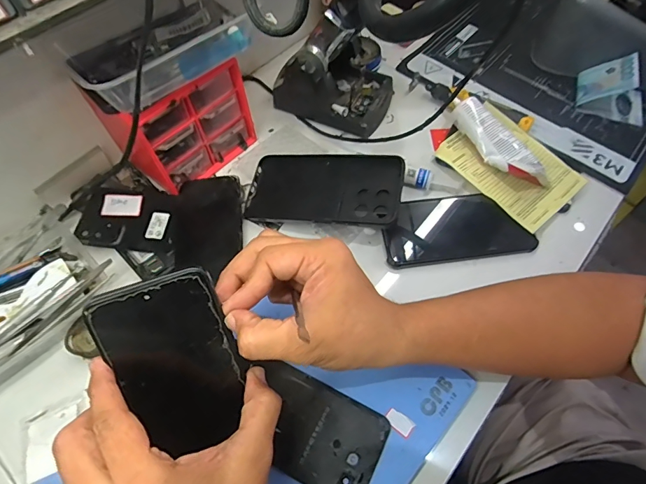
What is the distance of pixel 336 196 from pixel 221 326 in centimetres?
20.2

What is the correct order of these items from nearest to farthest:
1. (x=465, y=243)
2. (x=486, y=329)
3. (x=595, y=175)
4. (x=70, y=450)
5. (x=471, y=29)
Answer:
(x=70, y=450), (x=486, y=329), (x=465, y=243), (x=595, y=175), (x=471, y=29)

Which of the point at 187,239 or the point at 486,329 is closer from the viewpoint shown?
the point at 486,329

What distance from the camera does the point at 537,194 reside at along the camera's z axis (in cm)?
45.6

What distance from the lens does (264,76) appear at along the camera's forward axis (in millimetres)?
572

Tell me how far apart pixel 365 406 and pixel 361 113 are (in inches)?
13.65

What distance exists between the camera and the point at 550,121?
0.518 m

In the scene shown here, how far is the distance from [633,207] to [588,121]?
103.3 cm

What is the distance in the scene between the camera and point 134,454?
228 millimetres

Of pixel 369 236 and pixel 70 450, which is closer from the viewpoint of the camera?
pixel 70 450

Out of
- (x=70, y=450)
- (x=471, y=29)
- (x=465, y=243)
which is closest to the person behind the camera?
(x=70, y=450)

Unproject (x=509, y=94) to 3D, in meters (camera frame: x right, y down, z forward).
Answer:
(0.256, -0.203, 0.543)

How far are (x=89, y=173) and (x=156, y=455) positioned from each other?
34.7 centimetres

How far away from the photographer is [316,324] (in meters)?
0.265

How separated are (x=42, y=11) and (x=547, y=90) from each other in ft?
1.872

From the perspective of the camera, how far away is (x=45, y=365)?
0.395m

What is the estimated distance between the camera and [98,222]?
0.449 m

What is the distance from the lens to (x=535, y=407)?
0.509 meters

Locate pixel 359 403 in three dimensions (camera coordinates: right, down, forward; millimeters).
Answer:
(32, 141, 359)

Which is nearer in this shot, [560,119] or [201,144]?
[201,144]

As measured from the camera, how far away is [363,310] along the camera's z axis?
0.897 feet

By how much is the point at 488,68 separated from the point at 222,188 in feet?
1.340

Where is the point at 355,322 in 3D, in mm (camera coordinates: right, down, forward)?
(22, 53, 271)
